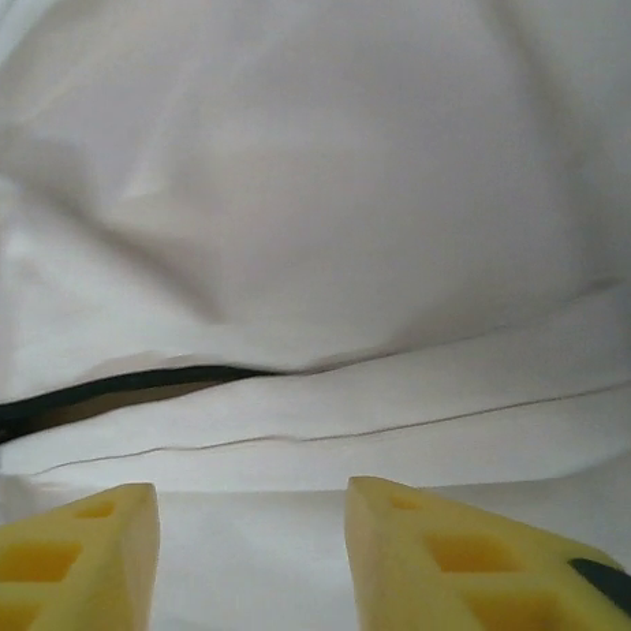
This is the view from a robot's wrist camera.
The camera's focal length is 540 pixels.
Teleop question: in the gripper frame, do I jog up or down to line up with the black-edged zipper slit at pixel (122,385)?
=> Down.
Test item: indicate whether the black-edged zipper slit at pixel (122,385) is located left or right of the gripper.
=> Left.
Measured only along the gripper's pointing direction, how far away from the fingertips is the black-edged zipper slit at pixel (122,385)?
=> 7.6 centimetres.
